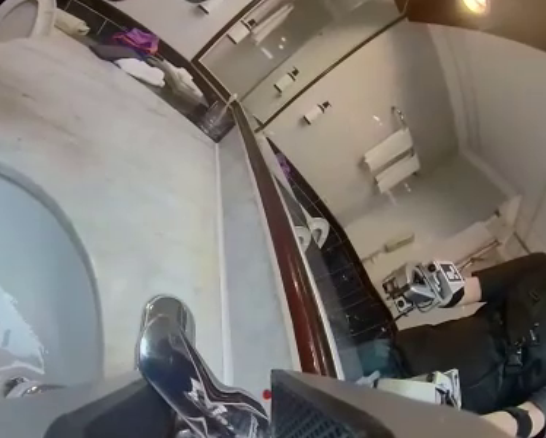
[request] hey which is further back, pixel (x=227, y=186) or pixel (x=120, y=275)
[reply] pixel (x=227, y=186)
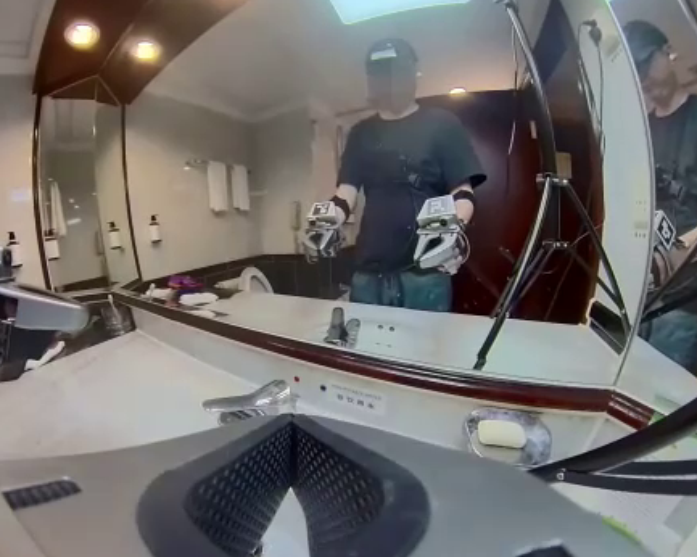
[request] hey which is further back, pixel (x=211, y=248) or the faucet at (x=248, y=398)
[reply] pixel (x=211, y=248)
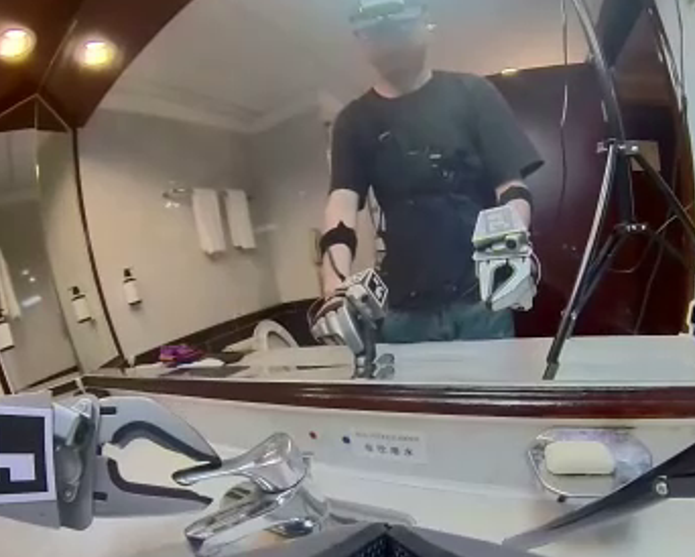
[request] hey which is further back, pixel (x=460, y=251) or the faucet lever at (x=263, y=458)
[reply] pixel (x=460, y=251)
